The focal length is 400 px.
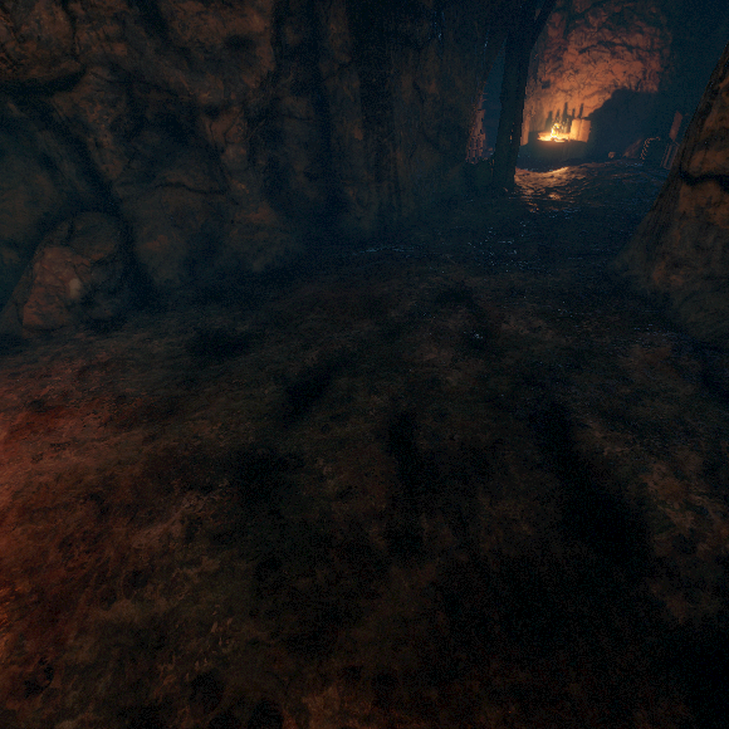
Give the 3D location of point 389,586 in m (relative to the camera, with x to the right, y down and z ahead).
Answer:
(0.17, 1.55, 2.78)

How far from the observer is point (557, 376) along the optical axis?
4647 millimetres

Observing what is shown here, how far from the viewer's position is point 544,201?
9818 millimetres

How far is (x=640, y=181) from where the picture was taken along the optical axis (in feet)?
33.5

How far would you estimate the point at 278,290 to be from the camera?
22.9ft

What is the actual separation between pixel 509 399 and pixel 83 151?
813cm

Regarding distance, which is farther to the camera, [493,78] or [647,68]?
[493,78]

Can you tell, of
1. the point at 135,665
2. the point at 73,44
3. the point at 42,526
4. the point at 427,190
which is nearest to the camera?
the point at 135,665

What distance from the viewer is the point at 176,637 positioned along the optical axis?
2.66 m

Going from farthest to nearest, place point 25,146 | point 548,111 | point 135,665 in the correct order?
1. point 548,111
2. point 25,146
3. point 135,665

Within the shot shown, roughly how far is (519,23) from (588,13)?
4813mm

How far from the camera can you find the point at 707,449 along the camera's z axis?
11.8 ft

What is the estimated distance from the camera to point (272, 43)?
22.5 ft

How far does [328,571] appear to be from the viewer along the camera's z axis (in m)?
2.88

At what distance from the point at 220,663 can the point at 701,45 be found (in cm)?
1634

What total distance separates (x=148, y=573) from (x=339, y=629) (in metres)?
1.58

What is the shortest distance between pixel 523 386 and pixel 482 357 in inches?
26.7

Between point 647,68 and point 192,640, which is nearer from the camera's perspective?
point 192,640

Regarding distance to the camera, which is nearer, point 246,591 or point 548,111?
point 246,591

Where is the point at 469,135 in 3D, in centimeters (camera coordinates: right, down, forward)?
(257, -562, 1000)

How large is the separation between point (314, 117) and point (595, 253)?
6.01 metres

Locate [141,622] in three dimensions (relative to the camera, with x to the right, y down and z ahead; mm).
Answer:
(-1578, 1827, 2803)

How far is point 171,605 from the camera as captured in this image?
112 inches
